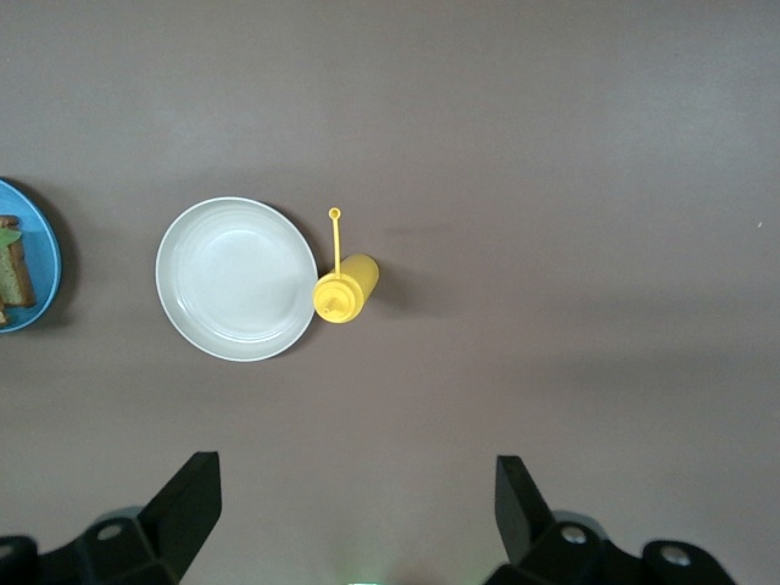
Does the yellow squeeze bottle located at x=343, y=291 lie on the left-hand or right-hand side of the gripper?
Hmm, left.
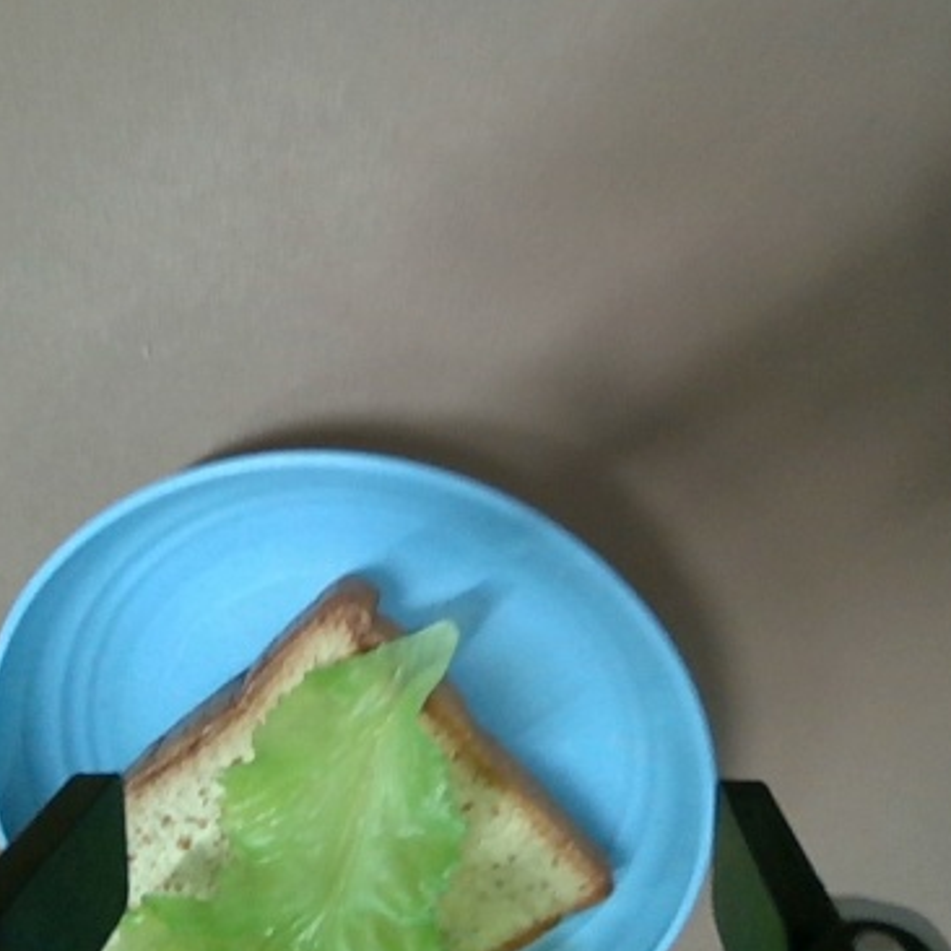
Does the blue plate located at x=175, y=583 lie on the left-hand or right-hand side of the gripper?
Hmm, left.
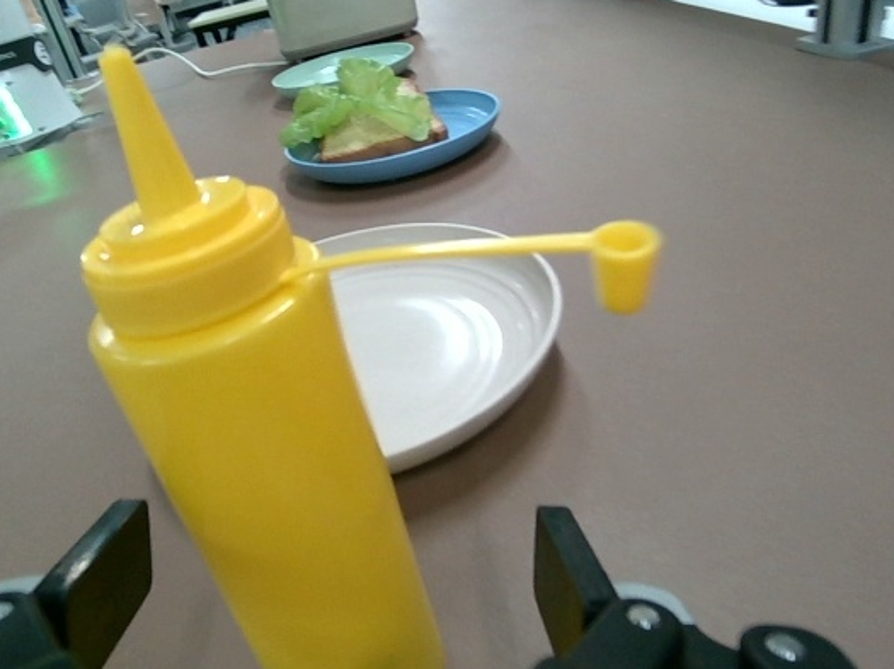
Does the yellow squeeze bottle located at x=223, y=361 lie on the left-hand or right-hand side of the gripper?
Hmm, left.
